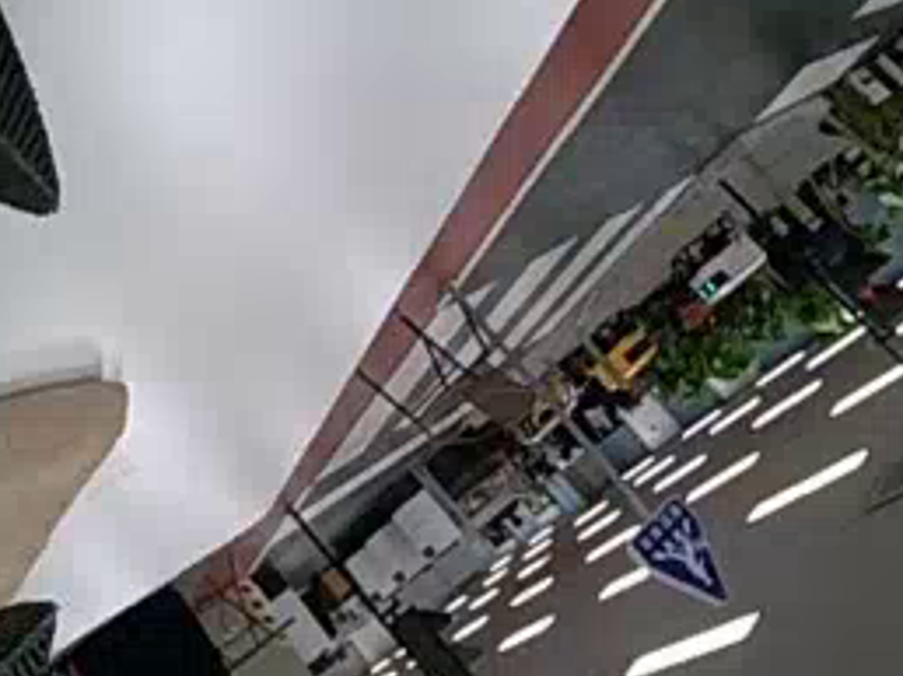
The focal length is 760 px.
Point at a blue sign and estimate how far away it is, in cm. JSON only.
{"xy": [673, 544], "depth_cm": 351.6}
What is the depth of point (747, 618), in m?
4.995
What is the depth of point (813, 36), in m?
4.664
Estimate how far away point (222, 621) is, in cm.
617.3
